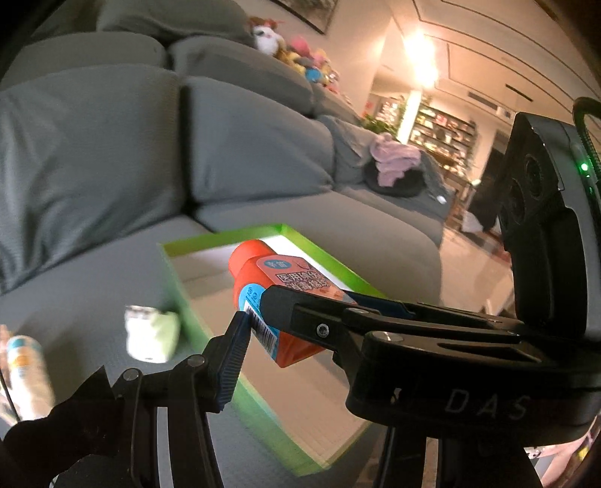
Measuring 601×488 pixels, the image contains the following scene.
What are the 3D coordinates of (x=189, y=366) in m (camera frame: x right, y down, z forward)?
(-0.039, 0.041, 0.070)

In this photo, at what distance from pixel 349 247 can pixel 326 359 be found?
11.85 inches

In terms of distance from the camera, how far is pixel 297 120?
24.61 inches

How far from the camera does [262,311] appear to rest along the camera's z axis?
0.366 ft

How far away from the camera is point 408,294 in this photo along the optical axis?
0.404 metres

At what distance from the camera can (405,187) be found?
1004 mm

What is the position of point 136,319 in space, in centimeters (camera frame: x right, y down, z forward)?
(-15.3, 6.2, 17.5)

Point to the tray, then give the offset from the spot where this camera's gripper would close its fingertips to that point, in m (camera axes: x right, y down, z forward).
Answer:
[331, 266], offset (0.046, -0.017, 0.190)

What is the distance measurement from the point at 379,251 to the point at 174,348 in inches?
18.49

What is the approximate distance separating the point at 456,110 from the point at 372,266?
159.05 inches

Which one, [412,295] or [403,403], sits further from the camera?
[412,295]

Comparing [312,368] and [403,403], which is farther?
[312,368]

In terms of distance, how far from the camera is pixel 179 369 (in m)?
0.069

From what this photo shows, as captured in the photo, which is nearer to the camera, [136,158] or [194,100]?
[136,158]

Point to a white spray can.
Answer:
(26,375)

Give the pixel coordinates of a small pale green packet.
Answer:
[150,338]

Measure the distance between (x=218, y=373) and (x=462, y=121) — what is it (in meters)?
4.379

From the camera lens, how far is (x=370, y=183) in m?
1.044

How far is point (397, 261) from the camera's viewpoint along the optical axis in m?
0.508

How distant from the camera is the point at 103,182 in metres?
0.264
